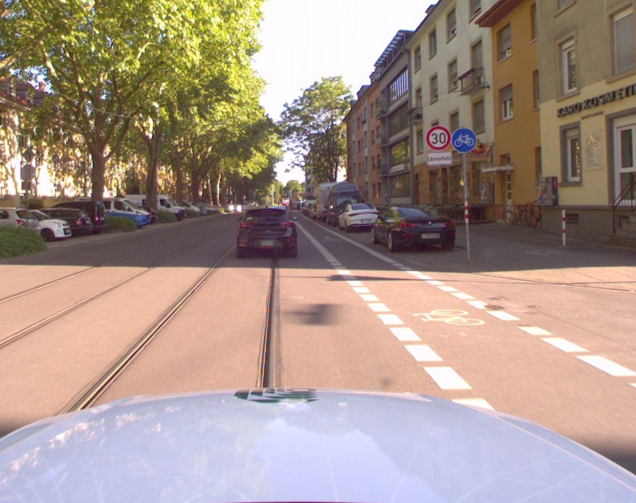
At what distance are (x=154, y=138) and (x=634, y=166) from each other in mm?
35161

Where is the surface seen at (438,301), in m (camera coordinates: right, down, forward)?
(1.78, 0.71, 7.91)

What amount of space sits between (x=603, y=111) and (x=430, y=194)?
2003cm

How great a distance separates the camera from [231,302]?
765 centimetres

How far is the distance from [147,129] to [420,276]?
37241 millimetres

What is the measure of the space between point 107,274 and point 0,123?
3660 centimetres

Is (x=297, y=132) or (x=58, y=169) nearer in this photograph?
(x=58, y=169)

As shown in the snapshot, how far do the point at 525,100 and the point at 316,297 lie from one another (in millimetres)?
17887

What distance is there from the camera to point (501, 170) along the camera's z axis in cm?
2436

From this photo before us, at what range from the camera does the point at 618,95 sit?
15.0 meters

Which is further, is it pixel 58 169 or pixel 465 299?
pixel 58 169

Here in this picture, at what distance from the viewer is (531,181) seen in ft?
71.9

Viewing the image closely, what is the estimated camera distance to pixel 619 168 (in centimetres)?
1562

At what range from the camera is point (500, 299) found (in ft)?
26.5

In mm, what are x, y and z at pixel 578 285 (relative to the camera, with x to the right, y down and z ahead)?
(4623, 564, 9633)

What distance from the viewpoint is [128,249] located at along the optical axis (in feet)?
55.4

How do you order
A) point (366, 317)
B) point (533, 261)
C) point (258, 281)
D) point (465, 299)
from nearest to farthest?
point (366, 317) → point (465, 299) → point (258, 281) → point (533, 261)

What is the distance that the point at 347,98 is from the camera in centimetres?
6997

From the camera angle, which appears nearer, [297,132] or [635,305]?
[635,305]

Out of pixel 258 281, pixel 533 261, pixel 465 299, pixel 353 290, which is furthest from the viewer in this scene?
pixel 533 261

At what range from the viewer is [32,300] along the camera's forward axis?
793 cm

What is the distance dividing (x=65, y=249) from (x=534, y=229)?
57.1ft

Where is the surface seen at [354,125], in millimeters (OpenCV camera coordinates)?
(4652, -16924, 66882)
